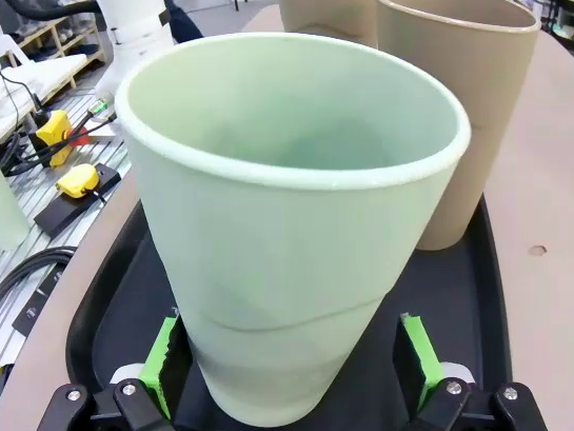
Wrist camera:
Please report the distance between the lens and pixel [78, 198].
Seen from the camera, pixel [78, 198] lies at a depth of 52.5 centimeters.
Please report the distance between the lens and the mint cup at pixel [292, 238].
Seen from the camera, the mint cup at pixel [292, 238] lies at a depth of 6.9 centimeters.
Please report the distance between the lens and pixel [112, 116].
Seen from the camera, pixel [112, 116] lies at a depth of 61.0 centimeters.
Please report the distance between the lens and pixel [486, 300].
Seen from the camera, pixel [486, 300] lies at a depth of 20.9 centimeters.
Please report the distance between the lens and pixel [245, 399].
Seen from the camera, pixel [245, 399] lies at a depth of 14.1 centimeters.
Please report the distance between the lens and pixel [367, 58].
Seen from the camera, pixel [367, 58] lies at a depth of 10.2 centimeters.
